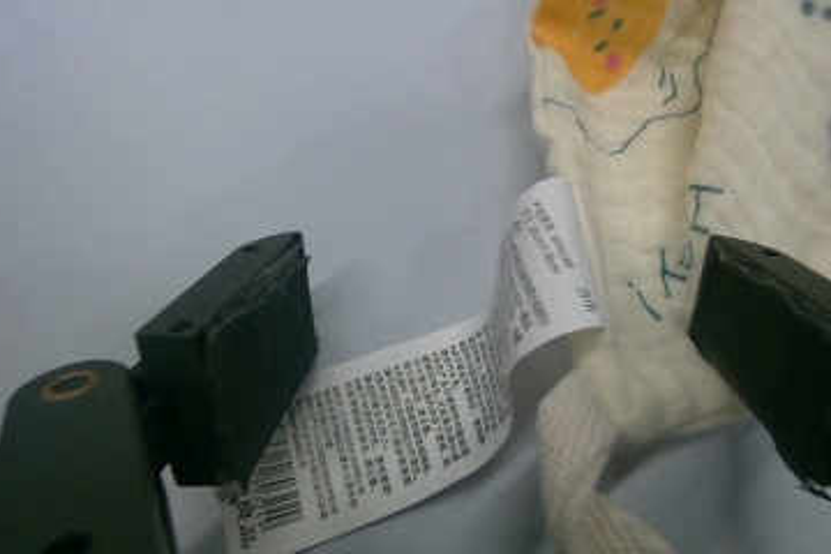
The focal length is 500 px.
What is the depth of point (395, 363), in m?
0.100
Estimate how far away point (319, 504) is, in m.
0.089
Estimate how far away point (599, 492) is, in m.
0.082
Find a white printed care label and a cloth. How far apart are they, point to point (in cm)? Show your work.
White printed care label: at (398, 421), depth ≈ 9.6 cm
Cloth: at (746, 121), depth ≈ 9.8 cm
Difference in the image plane ≈ 9.0 cm
Depth difference = 9.8 - 9.6 = 0.2 cm
Straight-line distance = √(difference in the image plane² + depth difference²) = √(9.0² + 0.2²) = 9.0 cm
